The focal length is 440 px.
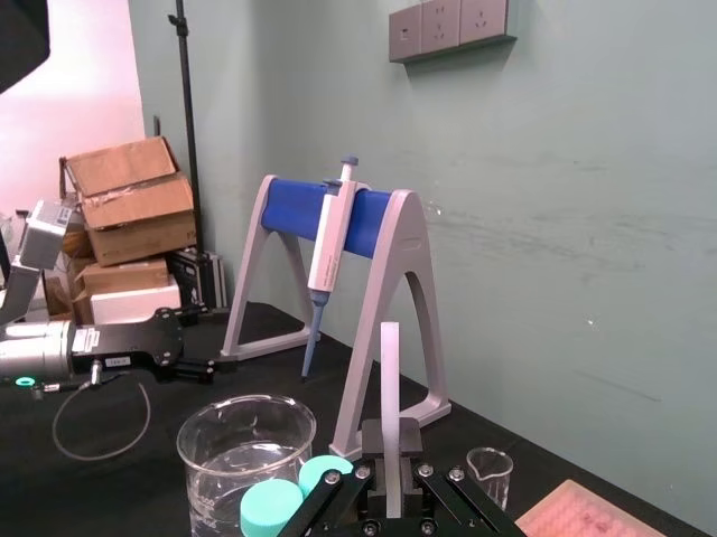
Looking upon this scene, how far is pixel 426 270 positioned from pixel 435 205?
1.471 ft

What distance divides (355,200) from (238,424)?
25.5cm

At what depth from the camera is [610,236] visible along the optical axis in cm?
63.7

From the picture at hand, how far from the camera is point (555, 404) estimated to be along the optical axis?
753 mm

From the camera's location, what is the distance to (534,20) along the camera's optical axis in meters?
0.671

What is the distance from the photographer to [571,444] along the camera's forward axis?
0.741 meters

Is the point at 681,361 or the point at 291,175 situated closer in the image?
the point at 681,361

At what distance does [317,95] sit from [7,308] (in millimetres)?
912

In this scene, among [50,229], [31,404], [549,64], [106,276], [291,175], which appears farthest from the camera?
[106,276]

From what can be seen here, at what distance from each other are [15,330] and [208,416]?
21.3 cm

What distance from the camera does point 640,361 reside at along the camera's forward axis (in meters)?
0.632

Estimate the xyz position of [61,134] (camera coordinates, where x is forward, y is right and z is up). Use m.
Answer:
(2.206, -1.525, 0.713)

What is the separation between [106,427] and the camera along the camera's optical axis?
1.636ft

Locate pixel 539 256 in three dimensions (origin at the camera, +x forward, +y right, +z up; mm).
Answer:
(727, 292, 31)

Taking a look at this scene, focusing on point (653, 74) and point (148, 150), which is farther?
point (148, 150)

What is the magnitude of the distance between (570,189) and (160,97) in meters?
2.091

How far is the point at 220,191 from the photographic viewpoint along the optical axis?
67.05 inches

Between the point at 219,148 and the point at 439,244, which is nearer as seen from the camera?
the point at 439,244

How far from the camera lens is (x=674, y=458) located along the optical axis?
619 mm

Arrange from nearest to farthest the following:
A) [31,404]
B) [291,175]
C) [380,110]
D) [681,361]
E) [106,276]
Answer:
[31,404] < [681,361] < [380,110] < [291,175] < [106,276]

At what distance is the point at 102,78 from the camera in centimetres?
226.3

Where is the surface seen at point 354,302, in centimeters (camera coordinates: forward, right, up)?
(114.1, -2.2, -7.0)

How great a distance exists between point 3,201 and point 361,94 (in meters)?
2.074
